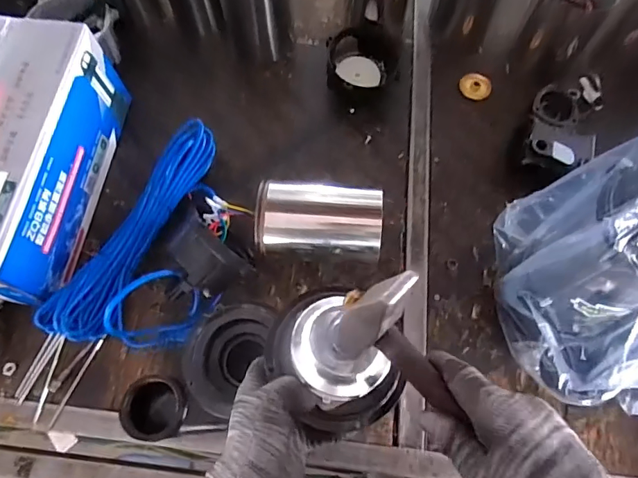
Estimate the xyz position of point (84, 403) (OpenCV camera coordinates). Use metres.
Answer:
(-0.334, 0.235, 0.642)

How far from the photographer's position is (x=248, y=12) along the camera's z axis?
0.79m

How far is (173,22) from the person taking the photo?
90.2cm

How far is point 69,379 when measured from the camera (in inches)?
25.50

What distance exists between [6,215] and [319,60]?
1.937ft

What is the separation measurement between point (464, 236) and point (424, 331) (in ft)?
0.57

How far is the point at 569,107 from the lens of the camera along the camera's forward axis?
80.0cm

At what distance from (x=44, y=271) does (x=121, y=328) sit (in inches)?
5.21

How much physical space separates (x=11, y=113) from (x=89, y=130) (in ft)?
0.37

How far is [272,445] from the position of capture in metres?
0.37

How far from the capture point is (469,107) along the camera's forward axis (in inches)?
32.92

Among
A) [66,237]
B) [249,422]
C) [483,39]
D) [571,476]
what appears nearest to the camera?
[571,476]

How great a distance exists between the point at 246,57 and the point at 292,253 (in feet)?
1.36

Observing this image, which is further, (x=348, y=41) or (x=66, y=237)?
(x=348, y=41)

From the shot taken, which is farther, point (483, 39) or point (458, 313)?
point (483, 39)

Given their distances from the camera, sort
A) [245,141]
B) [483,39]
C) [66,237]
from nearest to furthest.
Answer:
[66,237], [245,141], [483,39]

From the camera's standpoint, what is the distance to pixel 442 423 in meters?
0.34

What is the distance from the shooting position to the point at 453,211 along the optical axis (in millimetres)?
753

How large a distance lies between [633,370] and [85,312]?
71.5 cm

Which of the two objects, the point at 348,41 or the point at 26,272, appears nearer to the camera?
the point at 26,272

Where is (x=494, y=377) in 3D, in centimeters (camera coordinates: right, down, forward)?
(25.2, 19.9, 64.8)

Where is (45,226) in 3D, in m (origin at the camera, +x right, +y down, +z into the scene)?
(-0.383, -0.017, 0.630)

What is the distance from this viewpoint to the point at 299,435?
0.44 m
